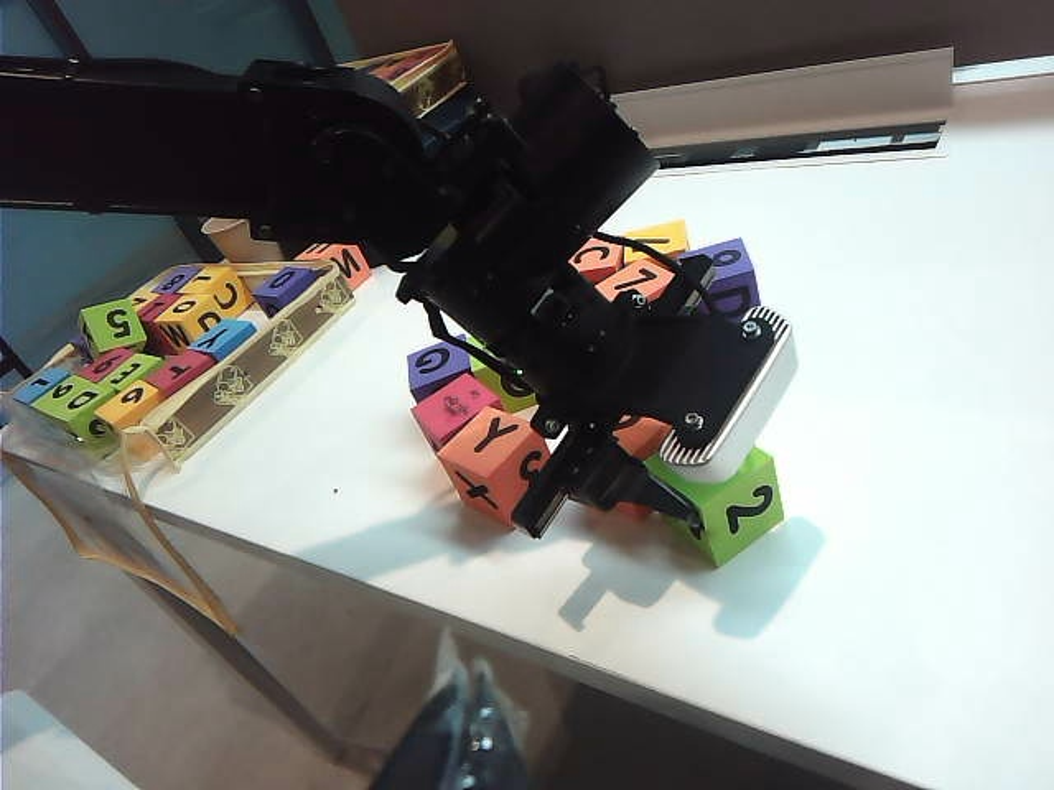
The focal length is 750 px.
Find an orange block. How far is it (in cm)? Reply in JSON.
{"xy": [491, 460], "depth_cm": 46.4}
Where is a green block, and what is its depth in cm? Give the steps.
Location: (111, 325)
Edges: (106, 302), (117, 345)
Apparent size = √((117 − 106)² + (345 − 302)²) = 44 px
Real size ≈ 5.1 cm
Depth = focal length × real size / apparent size = 750 × 5.1 / 44 = 86.9 cm
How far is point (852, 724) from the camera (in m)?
0.329
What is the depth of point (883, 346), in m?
0.502
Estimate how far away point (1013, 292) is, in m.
0.501
